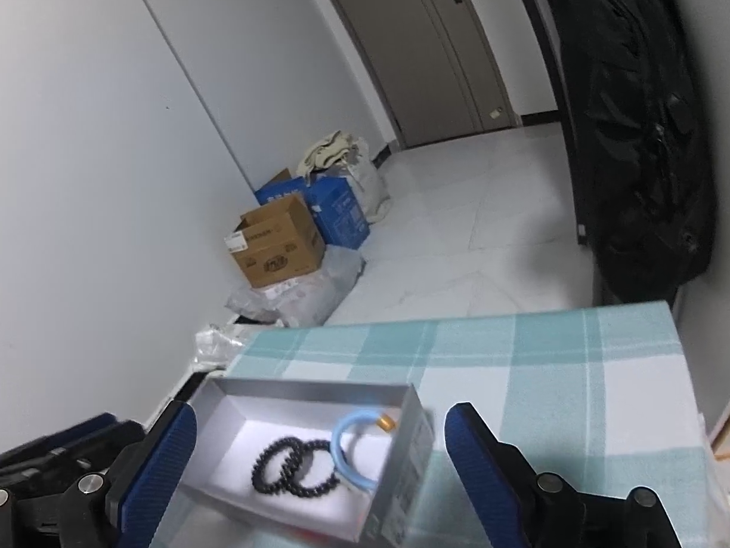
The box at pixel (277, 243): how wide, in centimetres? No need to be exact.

~28 centimetres.

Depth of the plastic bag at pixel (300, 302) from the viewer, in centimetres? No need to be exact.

~109 centimetres.

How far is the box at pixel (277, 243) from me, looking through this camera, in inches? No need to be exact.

~45 inches.

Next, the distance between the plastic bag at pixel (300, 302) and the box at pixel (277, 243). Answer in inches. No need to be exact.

~8 inches.

